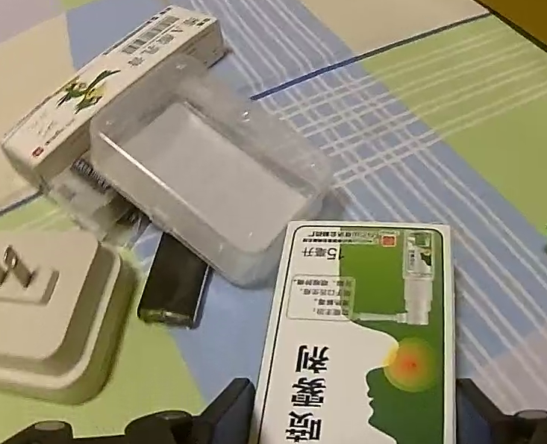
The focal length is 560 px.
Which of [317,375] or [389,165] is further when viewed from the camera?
[389,165]

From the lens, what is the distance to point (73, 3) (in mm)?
378

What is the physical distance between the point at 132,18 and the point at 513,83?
0.798 ft

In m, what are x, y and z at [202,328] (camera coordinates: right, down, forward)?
(-0.027, 0.039, 0.204)

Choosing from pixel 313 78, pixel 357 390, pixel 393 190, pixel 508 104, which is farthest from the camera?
pixel 313 78

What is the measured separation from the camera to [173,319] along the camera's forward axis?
0.202 metres

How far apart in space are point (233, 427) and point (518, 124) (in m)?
0.204

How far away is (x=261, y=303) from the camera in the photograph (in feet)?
0.681

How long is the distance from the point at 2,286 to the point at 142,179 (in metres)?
0.066

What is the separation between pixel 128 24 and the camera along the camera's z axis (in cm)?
34.5

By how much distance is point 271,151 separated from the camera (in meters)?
0.236

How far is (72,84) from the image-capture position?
0.871 feet

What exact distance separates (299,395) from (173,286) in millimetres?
80

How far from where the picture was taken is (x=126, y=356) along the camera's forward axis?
20.0 centimetres

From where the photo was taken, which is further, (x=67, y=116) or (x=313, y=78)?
(x=313, y=78)

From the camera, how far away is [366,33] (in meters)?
0.309

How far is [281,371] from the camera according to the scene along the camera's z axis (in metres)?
0.151

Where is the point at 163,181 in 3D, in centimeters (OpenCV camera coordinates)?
(-4.4, -1.6, 21.9)

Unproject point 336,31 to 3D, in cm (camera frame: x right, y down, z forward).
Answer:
(3.5, -11.2, 31.3)

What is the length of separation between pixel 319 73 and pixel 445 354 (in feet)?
0.608

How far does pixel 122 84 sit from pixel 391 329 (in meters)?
0.179

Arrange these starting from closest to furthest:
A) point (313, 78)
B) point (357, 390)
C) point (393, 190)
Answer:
point (357, 390)
point (393, 190)
point (313, 78)

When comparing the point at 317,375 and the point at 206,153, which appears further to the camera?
the point at 206,153
